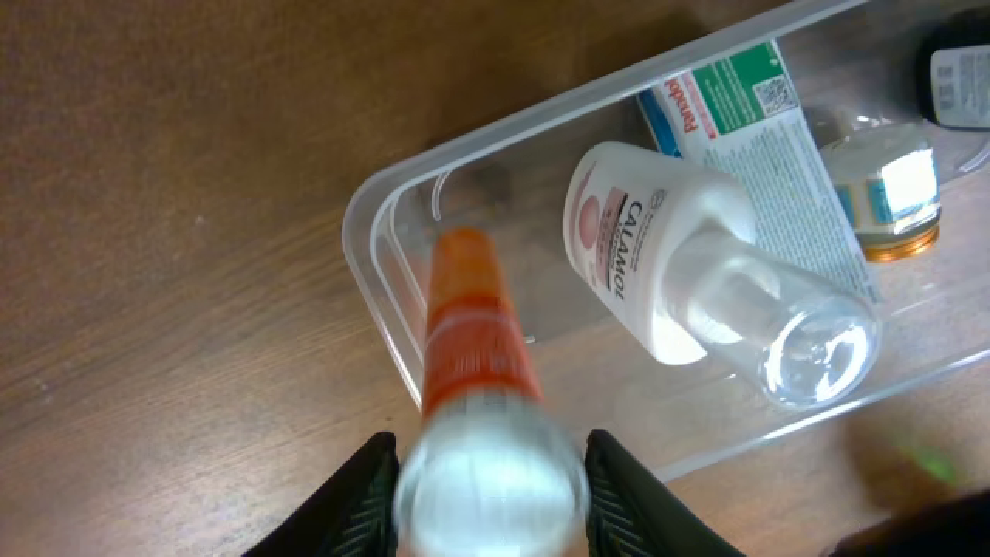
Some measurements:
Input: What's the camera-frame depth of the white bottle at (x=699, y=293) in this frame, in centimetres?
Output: Maybe 12.7 centimetres.
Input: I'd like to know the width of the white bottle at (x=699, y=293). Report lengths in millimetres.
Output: Close to 46 millimetres.
